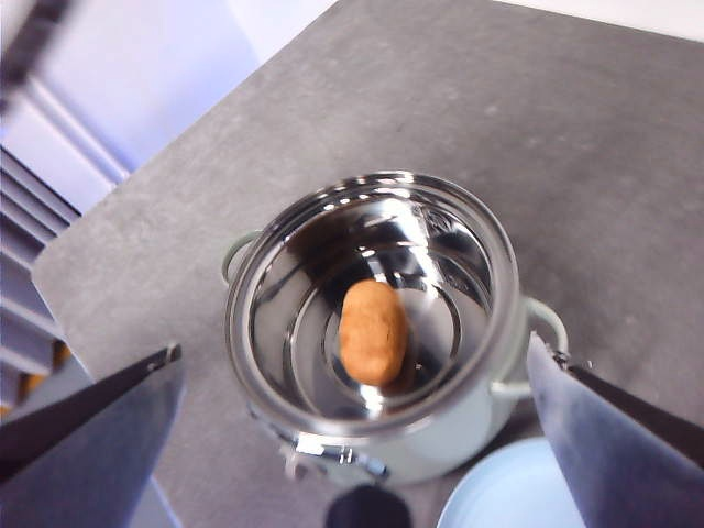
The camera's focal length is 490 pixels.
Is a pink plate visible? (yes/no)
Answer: No.
From the camera's point of view, is the surface at (217, 474) or the surface at (227, 176) farther away?
Answer: The surface at (227, 176).
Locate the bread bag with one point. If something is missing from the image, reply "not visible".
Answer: not visible
Point to the orange-brown potato. If something is missing from the image, reply "not visible".
Answer: (373, 331)
